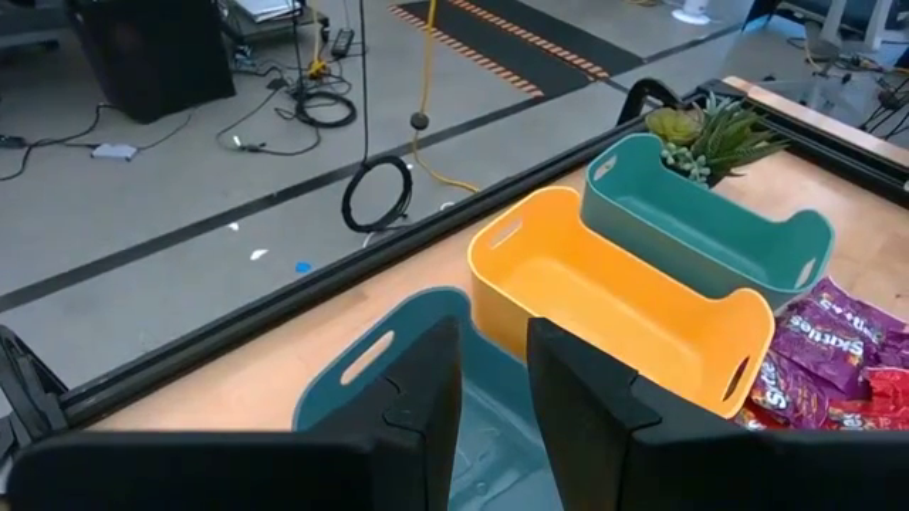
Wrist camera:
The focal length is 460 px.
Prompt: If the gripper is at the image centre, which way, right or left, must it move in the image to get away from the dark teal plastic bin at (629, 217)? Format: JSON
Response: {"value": "left"}

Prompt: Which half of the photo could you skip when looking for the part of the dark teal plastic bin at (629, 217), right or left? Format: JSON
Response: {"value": "left"}

